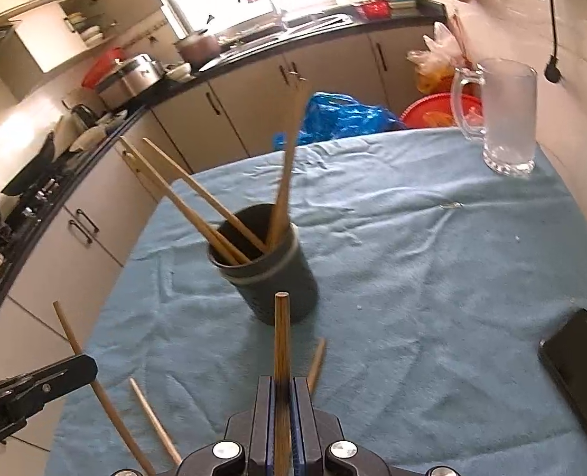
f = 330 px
estimated depth of the spot at (310, 221): 16.8 in
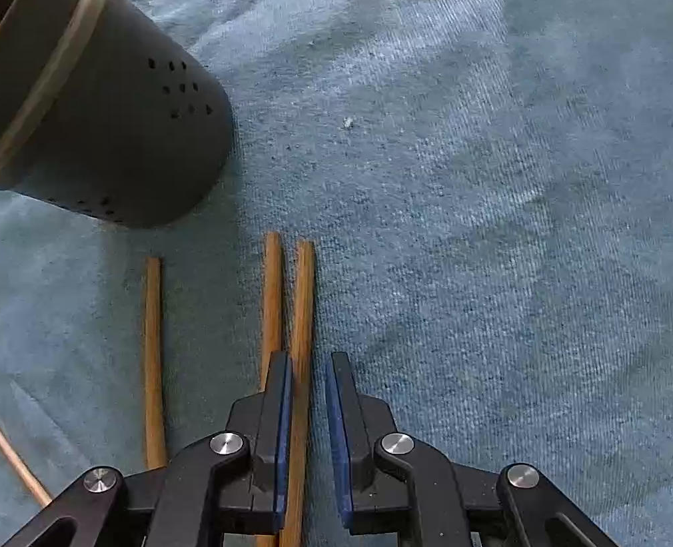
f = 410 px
estimated depth of the spot at (466, 79): 5.0 in
